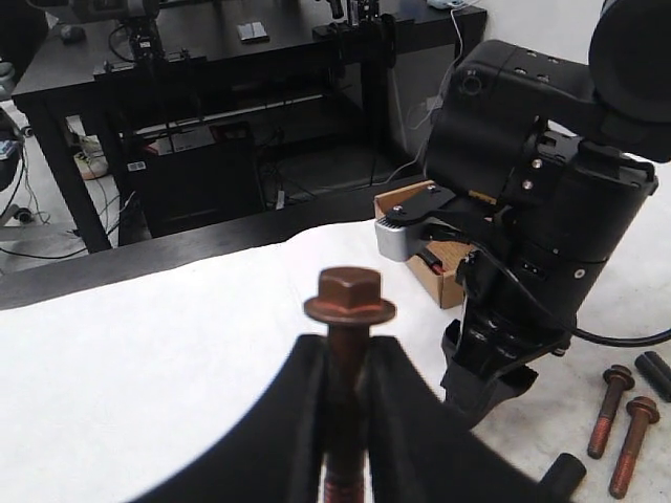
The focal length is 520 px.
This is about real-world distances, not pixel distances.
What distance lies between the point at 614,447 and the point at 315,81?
266.9cm

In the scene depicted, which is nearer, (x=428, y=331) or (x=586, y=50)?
(x=428, y=331)

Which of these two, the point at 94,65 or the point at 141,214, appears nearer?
the point at 94,65

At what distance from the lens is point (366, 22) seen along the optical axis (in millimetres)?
1308

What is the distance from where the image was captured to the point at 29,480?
14.36 inches

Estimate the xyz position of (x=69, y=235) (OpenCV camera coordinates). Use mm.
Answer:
(-1035, 24, 2022)

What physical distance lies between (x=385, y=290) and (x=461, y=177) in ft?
0.779

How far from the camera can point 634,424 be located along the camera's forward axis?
346mm

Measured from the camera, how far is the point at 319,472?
0.330 feet

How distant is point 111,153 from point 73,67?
79.3 centimetres

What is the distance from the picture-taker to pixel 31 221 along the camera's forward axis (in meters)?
2.123

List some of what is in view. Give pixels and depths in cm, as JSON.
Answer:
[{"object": "bolt", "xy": [349, 306], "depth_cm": 10.4}]

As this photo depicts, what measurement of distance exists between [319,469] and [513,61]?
215mm

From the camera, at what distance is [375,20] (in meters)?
1.320

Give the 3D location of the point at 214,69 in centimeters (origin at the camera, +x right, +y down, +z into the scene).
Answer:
(-29.3, -38.2, 124.4)

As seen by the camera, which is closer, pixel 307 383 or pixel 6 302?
pixel 307 383

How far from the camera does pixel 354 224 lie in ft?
1.931

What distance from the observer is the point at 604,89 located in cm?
22.5
